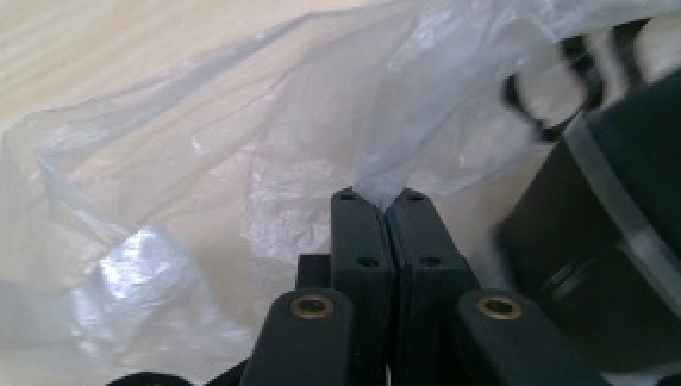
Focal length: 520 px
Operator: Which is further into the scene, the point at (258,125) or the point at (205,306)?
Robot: The point at (258,125)
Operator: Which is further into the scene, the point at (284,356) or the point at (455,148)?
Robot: The point at (455,148)
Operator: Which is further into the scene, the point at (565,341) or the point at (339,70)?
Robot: The point at (339,70)
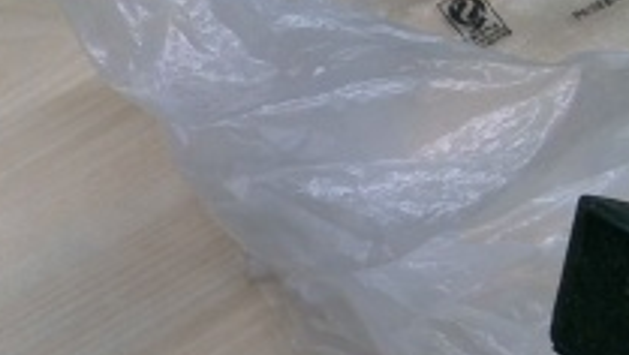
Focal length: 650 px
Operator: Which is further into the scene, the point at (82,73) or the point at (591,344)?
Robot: The point at (82,73)
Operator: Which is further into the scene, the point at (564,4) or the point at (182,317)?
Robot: The point at (564,4)
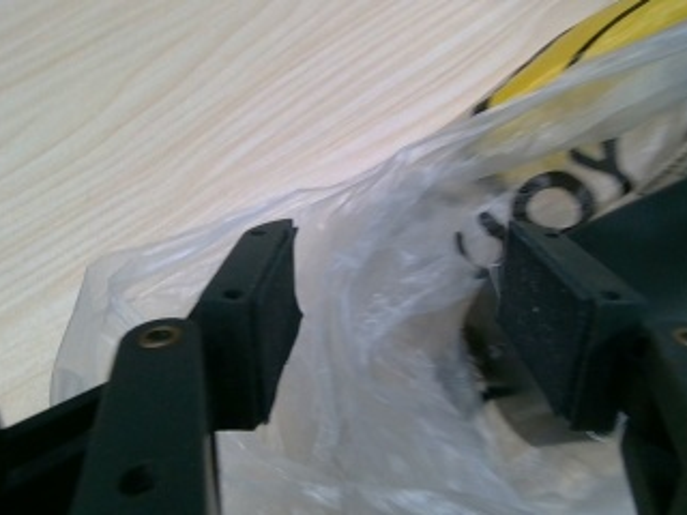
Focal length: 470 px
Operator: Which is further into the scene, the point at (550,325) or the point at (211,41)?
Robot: The point at (211,41)
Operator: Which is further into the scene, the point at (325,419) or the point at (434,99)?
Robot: The point at (434,99)
